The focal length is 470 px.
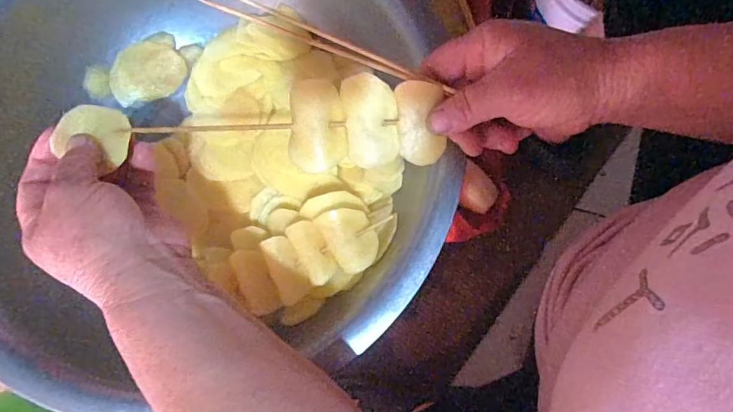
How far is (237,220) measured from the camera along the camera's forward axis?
1.404 feet

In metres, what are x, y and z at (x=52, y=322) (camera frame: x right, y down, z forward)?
(-0.231, 0.086, 0.347)

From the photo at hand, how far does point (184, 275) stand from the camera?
0.27 meters

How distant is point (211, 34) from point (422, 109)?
11.17 inches

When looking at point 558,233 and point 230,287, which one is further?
point 558,233

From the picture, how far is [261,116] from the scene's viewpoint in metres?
0.44

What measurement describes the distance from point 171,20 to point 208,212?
0.20 m

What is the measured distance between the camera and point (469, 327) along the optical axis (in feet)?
2.16

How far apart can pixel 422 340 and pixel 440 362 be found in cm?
3.7

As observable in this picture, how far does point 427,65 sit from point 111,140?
0.712ft

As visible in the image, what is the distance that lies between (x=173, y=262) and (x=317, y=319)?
6.05 inches

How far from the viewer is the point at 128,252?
0.26 m

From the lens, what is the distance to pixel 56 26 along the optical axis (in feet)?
1.39

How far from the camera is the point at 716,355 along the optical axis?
0.15 metres

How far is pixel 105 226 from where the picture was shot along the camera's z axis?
25.7 centimetres

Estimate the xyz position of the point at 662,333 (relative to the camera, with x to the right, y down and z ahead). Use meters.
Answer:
(0.107, 0.046, 0.171)

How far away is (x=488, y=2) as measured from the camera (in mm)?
720

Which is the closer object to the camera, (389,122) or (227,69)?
(389,122)

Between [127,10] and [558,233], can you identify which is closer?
[127,10]

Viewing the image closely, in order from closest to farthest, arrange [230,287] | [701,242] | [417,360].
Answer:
[701,242]
[230,287]
[417,360]

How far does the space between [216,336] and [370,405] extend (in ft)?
1.31

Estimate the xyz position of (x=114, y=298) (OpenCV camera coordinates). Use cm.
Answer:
(-13.2, 4.8, 24.7)

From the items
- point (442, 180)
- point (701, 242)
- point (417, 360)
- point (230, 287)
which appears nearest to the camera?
point (701, 242)
